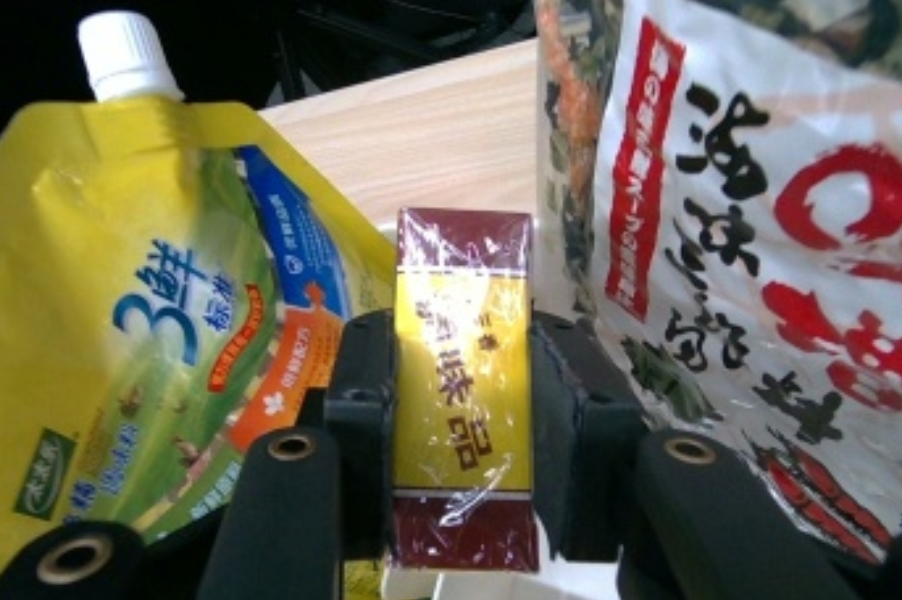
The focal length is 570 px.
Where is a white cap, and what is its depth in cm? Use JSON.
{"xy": [119, 40], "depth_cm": 15.2}
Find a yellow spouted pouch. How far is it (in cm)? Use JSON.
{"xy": [156, 267], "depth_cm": 15.1}
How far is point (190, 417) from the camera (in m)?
0.158
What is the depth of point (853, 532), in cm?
12.0
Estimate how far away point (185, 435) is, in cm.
15.6
